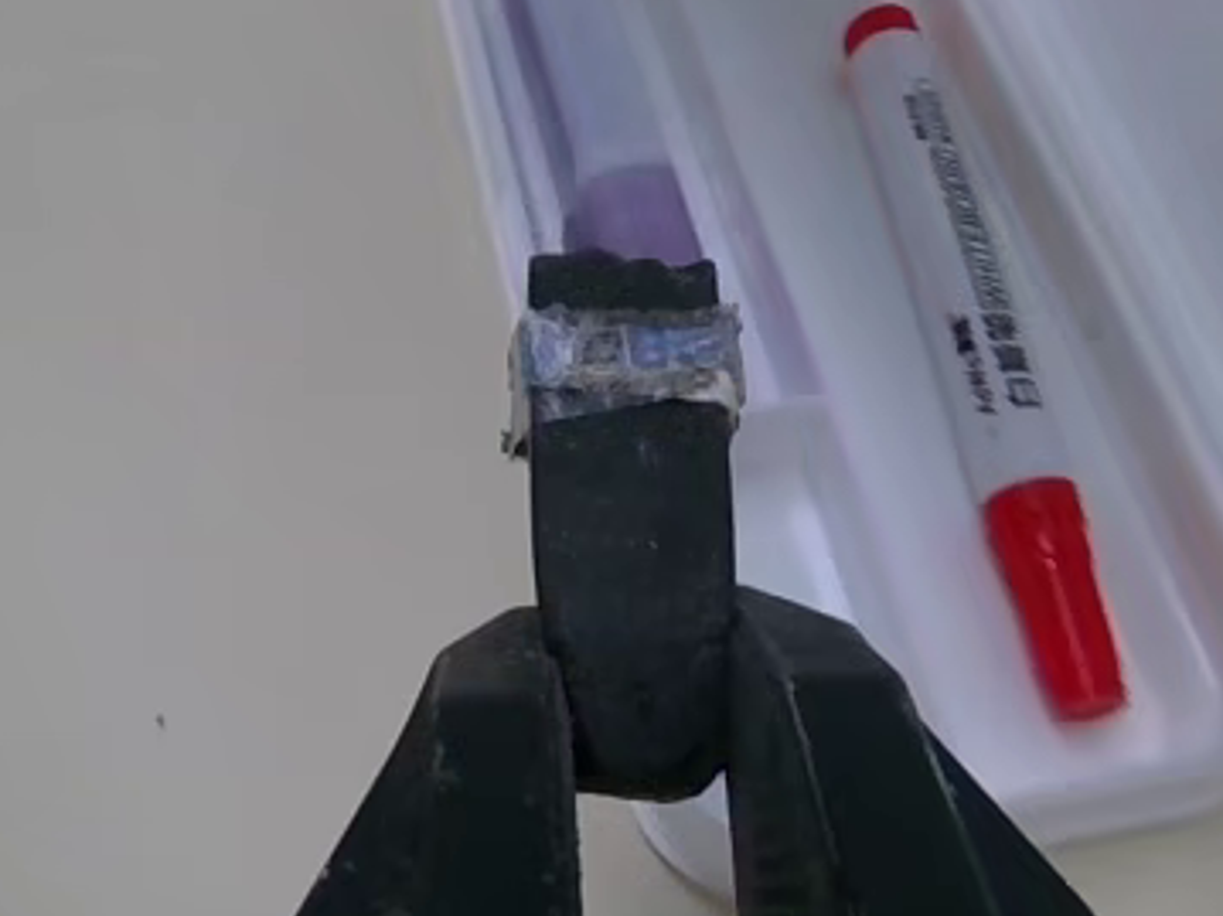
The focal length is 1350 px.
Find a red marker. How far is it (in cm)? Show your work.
Pixel: (955, 263)
Opposite edges: (943, 376), (1030, 349)
Size in pixels = sqrt((1030 - 943)^2 + (376 - 349)^2) = 91 px
Physical size: about 1.3 cm
Distance = focal length * physical size / size in pixels = 1350 * 1.3 / 91 = 19.3 cm
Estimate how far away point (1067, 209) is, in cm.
20.4
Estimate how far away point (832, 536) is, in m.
0.188
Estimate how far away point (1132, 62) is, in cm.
19.6
